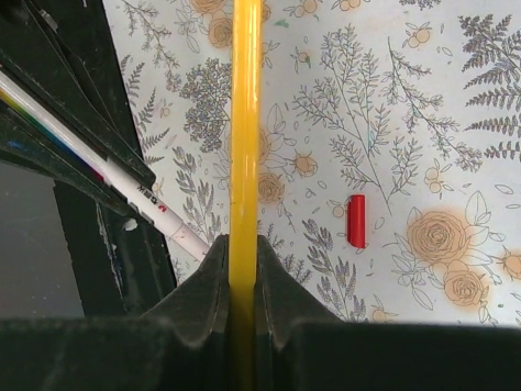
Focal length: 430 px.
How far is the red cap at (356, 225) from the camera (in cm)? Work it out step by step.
Actual span ≈ 4.1 cm
Edges: (356, 194), (356, 246)
Span in the image = 246 - 194 = 52 px
Distance from the camera = focal length × actual span / span in the image = 430 × 4.1 / 52 = 33.9 cm
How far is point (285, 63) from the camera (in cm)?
36.7
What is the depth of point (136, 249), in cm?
43.1
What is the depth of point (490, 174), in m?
0.31
